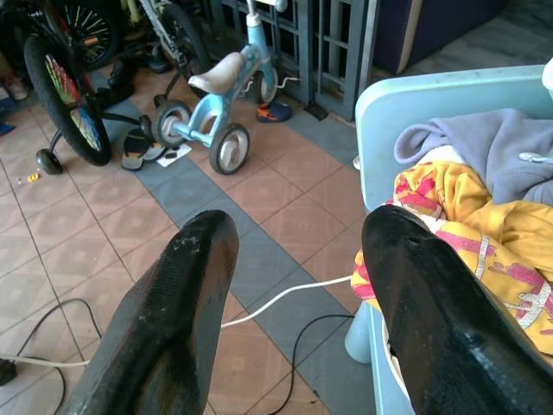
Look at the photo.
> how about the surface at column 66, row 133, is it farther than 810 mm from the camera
yep
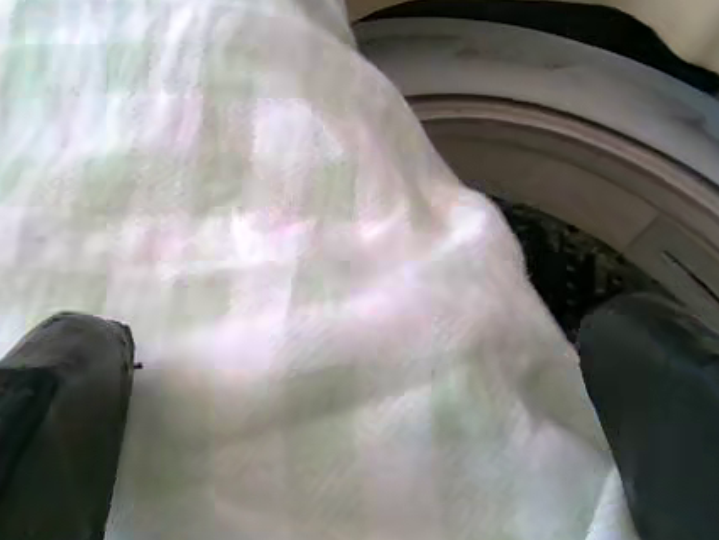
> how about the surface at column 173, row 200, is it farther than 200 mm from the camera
nope
